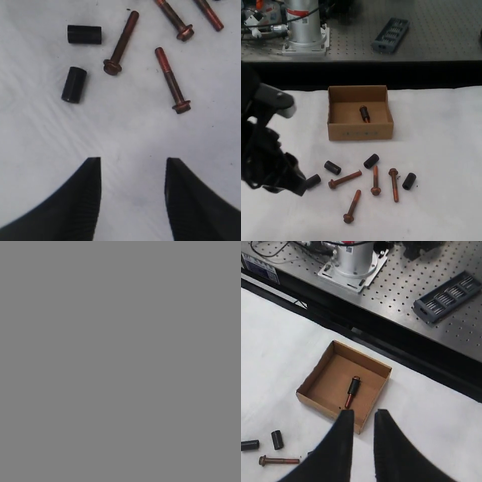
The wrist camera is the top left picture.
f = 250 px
| depth reading for the sleeve near (74, 85) | 23.9cm |
| depth reading for the bolt near (173, 80) | 25.7cm |
| depth reading for point (165, 10) | 26.2cm |
